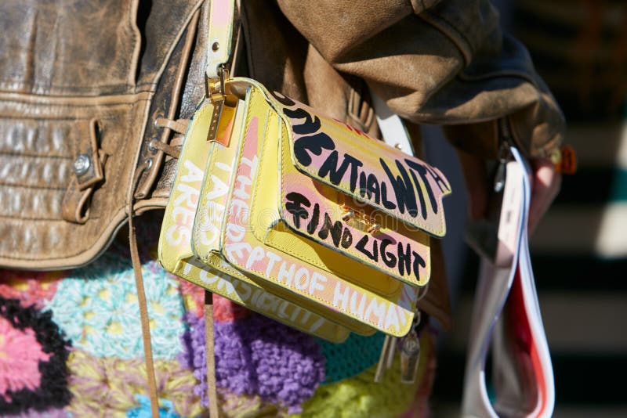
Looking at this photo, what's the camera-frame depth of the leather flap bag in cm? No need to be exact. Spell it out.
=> eighty centimetres
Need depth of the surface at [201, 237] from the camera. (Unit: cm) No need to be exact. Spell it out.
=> eighty centimetres
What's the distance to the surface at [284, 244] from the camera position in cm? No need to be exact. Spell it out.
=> eighty centimetres
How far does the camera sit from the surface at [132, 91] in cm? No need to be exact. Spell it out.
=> ninety centimetres
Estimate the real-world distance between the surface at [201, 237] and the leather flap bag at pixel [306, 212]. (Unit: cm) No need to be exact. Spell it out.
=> eight centimetres
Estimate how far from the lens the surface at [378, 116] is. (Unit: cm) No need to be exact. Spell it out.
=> ninety-five centimetres
